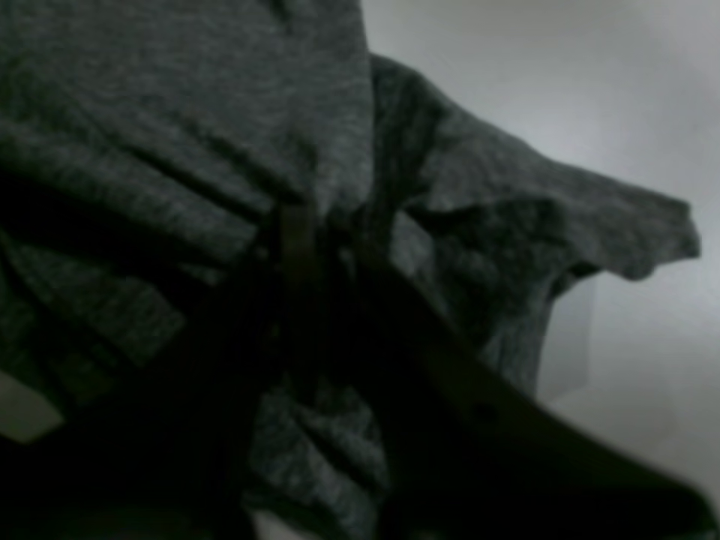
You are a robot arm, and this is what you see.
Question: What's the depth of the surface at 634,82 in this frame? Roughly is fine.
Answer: 18 centimeters

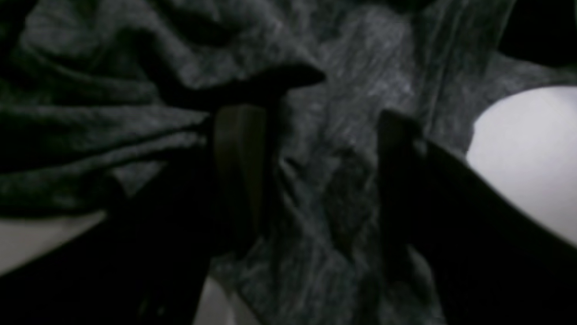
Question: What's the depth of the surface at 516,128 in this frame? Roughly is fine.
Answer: 11 centimeters

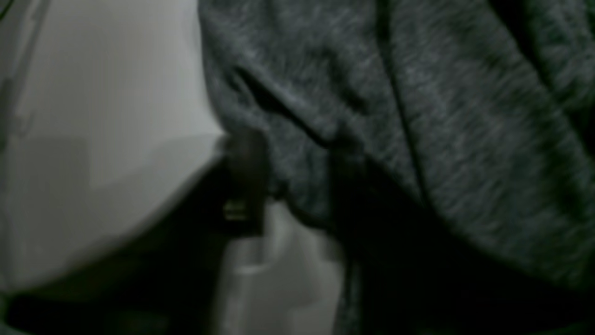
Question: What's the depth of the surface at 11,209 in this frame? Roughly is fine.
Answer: 11 centimeters

